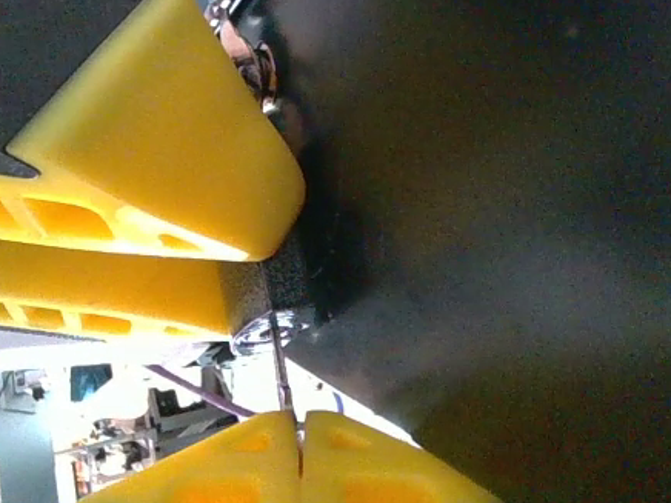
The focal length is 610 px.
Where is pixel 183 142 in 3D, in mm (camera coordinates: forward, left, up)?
(79, 20, 15)

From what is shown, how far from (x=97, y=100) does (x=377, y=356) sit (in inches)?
2.01

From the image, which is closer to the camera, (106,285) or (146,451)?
(106,285)

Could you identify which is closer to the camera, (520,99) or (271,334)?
(520,99)

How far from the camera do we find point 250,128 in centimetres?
8.7

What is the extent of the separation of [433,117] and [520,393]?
3.0 centimetres

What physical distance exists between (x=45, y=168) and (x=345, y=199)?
0.132 ft

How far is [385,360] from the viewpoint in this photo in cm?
8.6

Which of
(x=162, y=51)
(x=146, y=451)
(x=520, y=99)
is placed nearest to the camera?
(x=520, y=99)

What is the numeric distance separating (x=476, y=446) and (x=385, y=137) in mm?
38

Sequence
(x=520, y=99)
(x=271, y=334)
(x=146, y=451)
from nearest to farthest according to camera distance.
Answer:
1. (x=520, y=99)
2. (x=271, y=334)
3. (x=146, y=451)

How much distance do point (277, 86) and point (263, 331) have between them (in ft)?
0.136

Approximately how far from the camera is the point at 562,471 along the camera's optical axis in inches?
2.40

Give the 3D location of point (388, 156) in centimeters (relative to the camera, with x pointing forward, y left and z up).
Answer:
(7.5, -0.6, 1.2)

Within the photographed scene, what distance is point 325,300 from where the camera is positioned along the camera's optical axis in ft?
0.326

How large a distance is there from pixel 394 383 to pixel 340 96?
0.040m

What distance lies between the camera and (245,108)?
0.087 m

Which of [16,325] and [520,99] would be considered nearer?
[520,99]

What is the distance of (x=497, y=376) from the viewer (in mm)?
65

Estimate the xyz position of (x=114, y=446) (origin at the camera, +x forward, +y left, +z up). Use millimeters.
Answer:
(3432, 1265, -1117)

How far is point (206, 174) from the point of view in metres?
0.082

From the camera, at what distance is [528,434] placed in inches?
2.51

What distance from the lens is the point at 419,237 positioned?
73 millimetres
